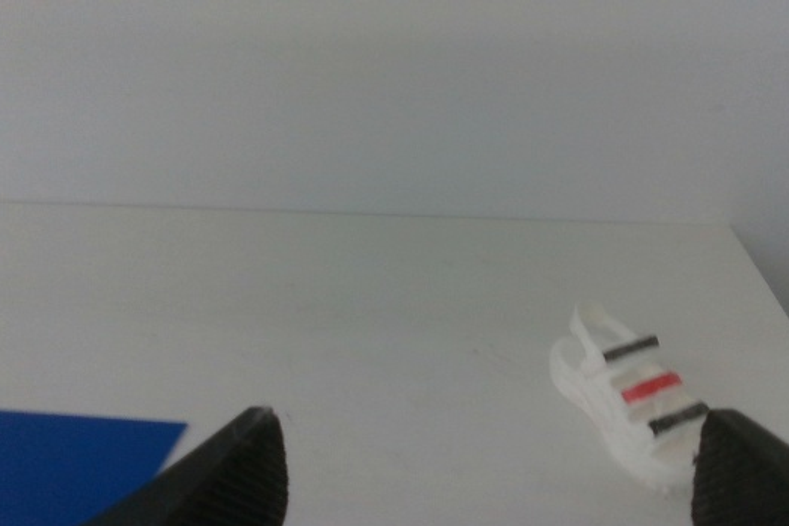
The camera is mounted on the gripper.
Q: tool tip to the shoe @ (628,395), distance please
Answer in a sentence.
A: It's 26.9 cm.
